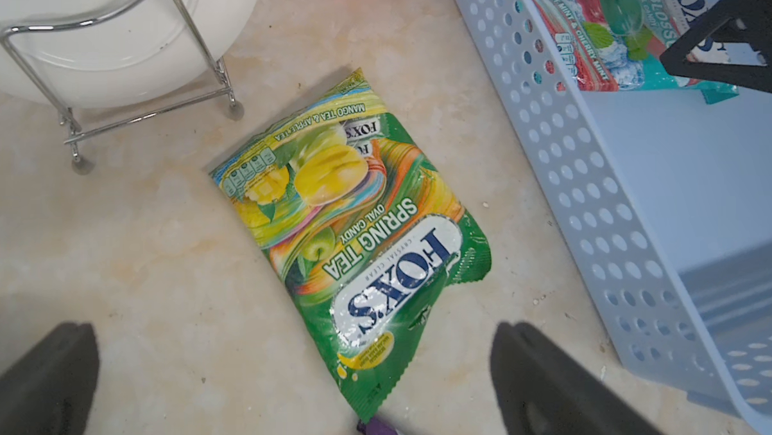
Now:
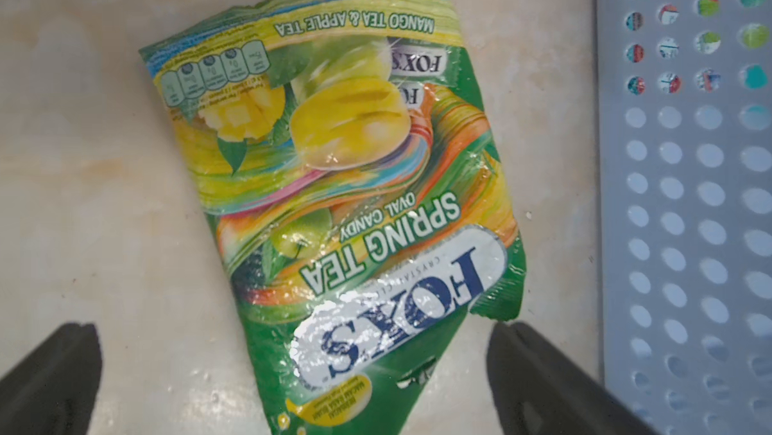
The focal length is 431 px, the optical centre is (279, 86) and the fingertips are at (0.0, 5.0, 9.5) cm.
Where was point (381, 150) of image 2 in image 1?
[352, 183]
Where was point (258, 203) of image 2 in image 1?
[289, 234]
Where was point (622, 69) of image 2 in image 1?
[506, 89]
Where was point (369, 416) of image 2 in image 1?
[394, 354]
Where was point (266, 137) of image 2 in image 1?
[283, 196]
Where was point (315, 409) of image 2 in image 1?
[360, 360]
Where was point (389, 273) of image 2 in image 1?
[379, 256]
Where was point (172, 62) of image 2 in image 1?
[226, 173]
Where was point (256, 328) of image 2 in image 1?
[307, 311]
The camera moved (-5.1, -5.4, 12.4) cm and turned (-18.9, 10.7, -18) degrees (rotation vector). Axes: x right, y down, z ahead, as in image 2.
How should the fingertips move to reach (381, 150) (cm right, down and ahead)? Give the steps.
Match in image 1: (352, 183)
Lens distortion: small
With the camera's turn undone = (352, 183) rotated by (18.9, -10.7, 18) degrees = (260, 45)
Shift in x = 260 - 381 = -121 px
Pixels from centre = 260 - 279 = -19 px
Depth = (focal length · move right - pixels from centre · move ahead) / shift = (431 · (-5.1) - (-19) · 12.4) / (-121) = (-2198.1 - (-235.6)) / (-121) = -1962.5 / (-121) = 16.2 cm
Right of the camera ≈ 3.8 cm
Down from the camera ≈ 2.2 cm
From the fingertips = (right, down, depth) - fingertips = (3.8, 2.2, 16.2) - (0.0, 5.0, 9.5) = (3.8, -2.8, 6.7) cm
Between the fingers? no
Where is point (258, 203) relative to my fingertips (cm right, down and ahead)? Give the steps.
Match in image 1: (289, 234)
Lens distortion: small
With the camera's turn undone = (289, 234) rotated by (18.9, -10.7, 18) degrees = (187, 73)
Shift in y = 73 - 203 = -130 px
Pixels from centre = 73 - 86 = -13 px
Depth = (focal length · move down - pixels from centre · move ahead) / shift = (431 · (-5.4) - (-13) · 12.4) / (-130) = (-2327.4 - (-161.2)) / (-130) = -2166.2 / (-130) = 16.7 cm
Right of the camera ≈ -0.8 cm
Down from the camera ≈ 4.2 cm
From the fingertips = (right, down, depth) - fingertips = (-0.8, 4.2, 16.7) - (0.0, 5.0, 9.5) = (-0.8, -0.8, 7.2) cm
Between the fingers? no
